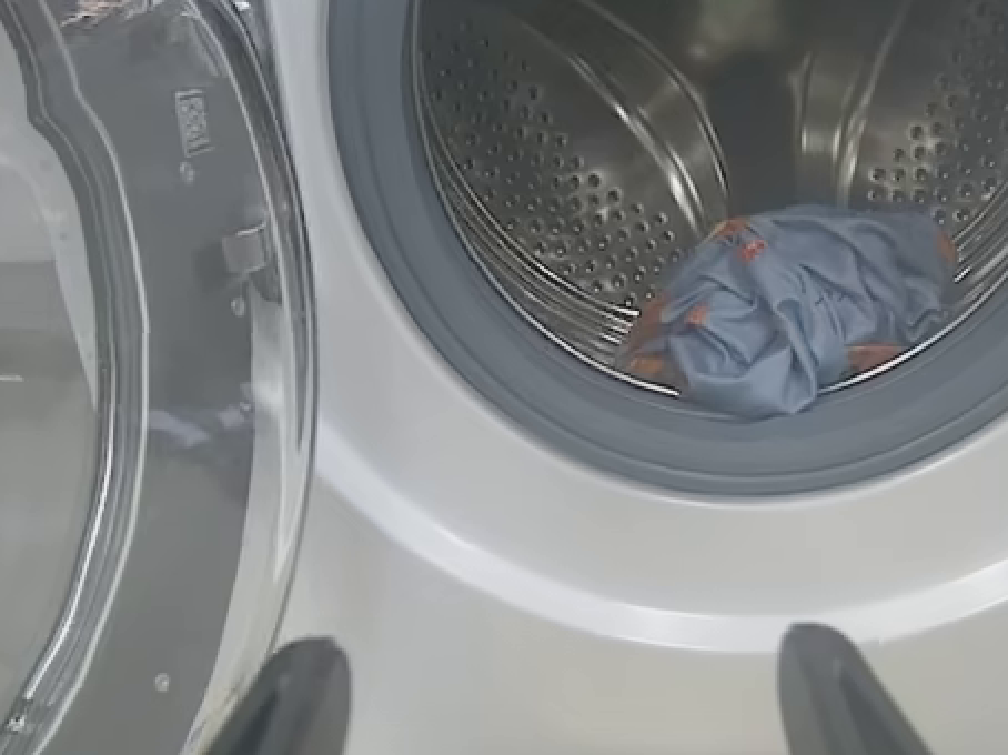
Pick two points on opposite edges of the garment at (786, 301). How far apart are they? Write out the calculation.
Real size ≈ 17.1 cm
Edges: (651, 378), (931, 220)
Size in pixels = sqrt((931 - 651)^2 + (378 - 220)^2) = 322 px
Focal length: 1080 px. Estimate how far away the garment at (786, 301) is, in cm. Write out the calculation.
Depth = focal length * real size / size in pixels = 1080 * 17.1 / 322 = 57.4 cm
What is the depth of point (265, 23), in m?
0.404
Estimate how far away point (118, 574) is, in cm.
34.3
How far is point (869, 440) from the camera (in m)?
0.480
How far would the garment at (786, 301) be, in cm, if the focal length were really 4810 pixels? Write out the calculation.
Depth = focal length * real size / size in pixels = 4810 * 17.1 / 322 = 255.4 cm
